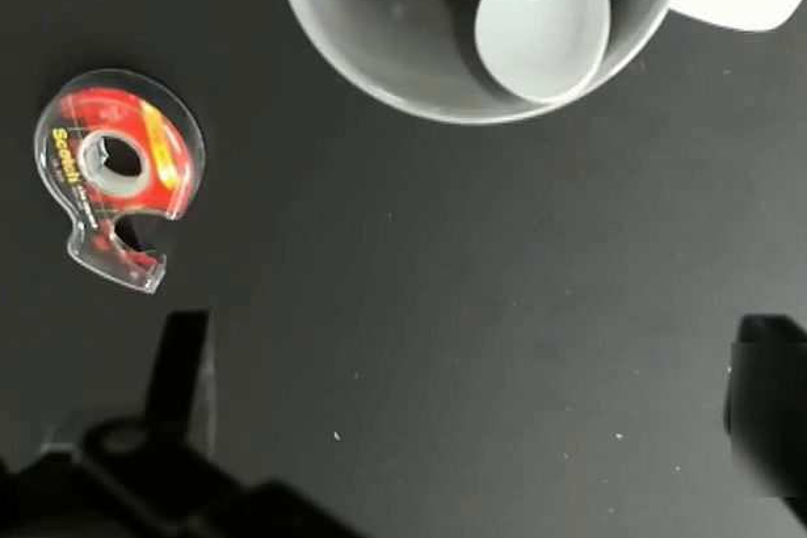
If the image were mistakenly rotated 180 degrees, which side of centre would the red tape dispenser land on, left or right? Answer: Right
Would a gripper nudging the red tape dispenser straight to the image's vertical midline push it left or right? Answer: Right
